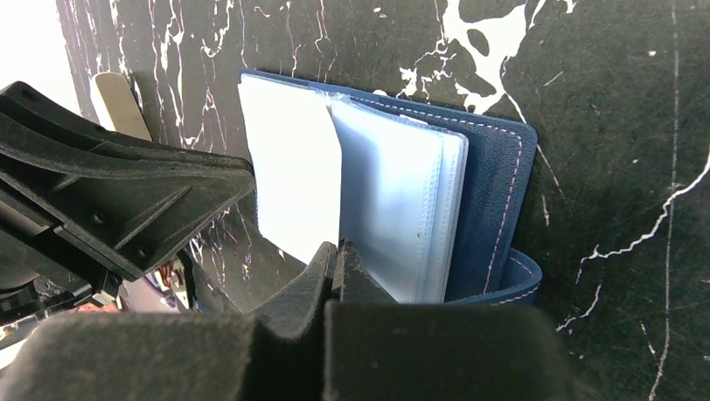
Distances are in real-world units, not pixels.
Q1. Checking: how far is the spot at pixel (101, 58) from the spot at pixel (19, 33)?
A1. Roughly 23 centimetres.

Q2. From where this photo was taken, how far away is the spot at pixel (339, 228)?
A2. Looks like 16 centimetres.

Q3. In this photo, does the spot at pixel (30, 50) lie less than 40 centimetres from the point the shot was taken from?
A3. No

